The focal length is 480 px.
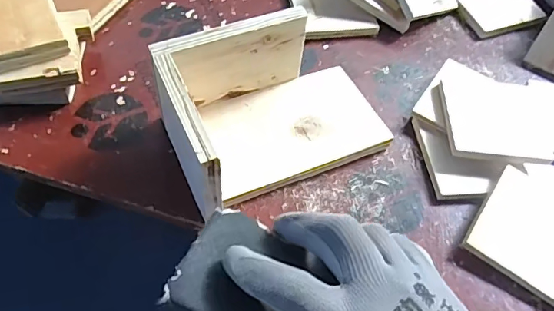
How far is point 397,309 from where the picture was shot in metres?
0.226

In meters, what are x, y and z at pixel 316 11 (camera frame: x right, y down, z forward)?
(0.045, -0.164, 0.553)

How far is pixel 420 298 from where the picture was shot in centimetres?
23.3

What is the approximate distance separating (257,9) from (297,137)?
196mm

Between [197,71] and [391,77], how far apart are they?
0.217 metres

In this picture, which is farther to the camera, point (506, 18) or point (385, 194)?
point (506, 18)

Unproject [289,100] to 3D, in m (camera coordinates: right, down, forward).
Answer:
(0.012, -0.054, 0.471)

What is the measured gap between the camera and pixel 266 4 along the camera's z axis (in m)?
0.566

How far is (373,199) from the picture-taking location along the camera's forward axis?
1.431 ft

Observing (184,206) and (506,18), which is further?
(506,18)

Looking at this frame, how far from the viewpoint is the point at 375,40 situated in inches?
21.60

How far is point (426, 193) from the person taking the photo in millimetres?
444

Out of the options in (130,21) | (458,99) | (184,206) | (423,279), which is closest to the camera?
(423,279)

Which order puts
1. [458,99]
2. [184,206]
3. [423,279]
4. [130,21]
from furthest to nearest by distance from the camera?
[130,21] → [458,99] → [184,206] → [423,279]

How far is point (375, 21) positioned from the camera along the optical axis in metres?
0.549

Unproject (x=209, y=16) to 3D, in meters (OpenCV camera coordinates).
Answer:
(-0.077, -0.159, 0.551)

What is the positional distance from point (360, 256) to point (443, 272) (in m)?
0.184

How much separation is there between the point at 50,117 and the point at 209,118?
0.505 ft

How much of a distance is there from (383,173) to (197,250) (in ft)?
0.745

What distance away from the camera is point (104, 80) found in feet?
1.595

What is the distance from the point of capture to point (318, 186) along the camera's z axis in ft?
1.435

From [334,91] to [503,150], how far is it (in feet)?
0.532
